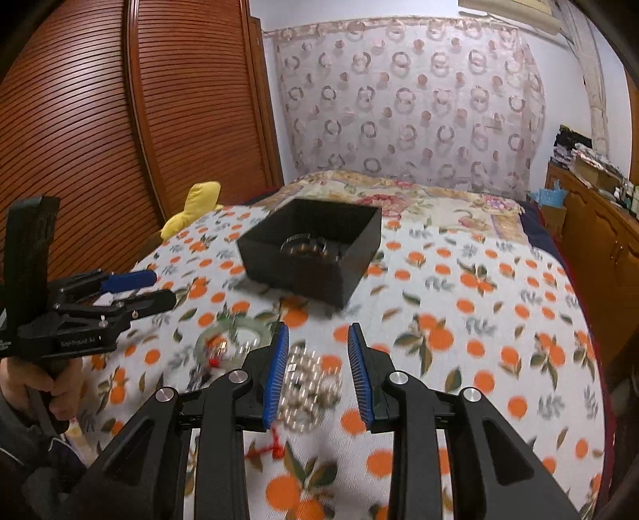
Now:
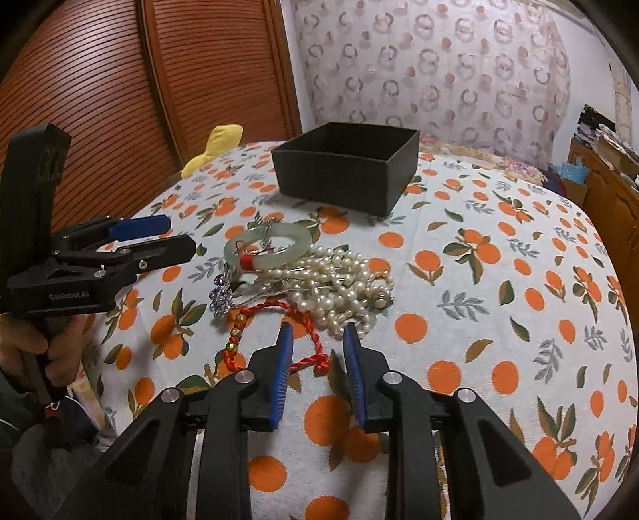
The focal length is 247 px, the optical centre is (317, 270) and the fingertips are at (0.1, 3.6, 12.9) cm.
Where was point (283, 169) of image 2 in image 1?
[248, 261]
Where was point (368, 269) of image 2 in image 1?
[319, 369]
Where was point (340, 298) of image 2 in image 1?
[293, 397]
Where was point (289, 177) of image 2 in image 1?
[254, 268]
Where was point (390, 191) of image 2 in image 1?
[347, 283]
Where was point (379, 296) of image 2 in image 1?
[327, 396]
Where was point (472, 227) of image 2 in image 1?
[428, 311]
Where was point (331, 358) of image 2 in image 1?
[286, 447]
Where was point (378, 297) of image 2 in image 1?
[325, 397]
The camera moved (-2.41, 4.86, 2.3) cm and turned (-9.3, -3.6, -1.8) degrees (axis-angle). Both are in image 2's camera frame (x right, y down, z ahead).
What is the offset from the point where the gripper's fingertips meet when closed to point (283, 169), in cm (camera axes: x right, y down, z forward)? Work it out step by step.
In image 1: (248, 261)
Lens distortion: too large to triangulate
Depth ≈ 24.5 cm
Right of the camera ≈ -3.7 cm
Down from the camera ≈ -10.7 cm
From the fingertips = (right, down, depth) - fingertips = (-3.7, -10.7, 24.5) - (0.1, 3.6, 12.9) = (-3.8, -14.3, 11.6) cm
Between the fingers? no
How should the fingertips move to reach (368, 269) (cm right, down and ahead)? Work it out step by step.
In image 1: (319, 369)
Lens distortion: too large to triangulate
Depth ≈ 16.6 cm
Right of the camera = (x - centre x) · depth / focal length = (368 - 317) · 16.6 / 247 = 3.4 cm
Down from the camera = (y - centre y) · depth / focal length = (269 - 270) · 16.6 / 247 = -0.1 cm
From the fingertips = (right, down, depth) - fingertips = (3.4, -0.1, 16.6) - (0.1, 3.6, 12.9) = (3.3, -3.7, 3.7) cm
Between the fingers? no
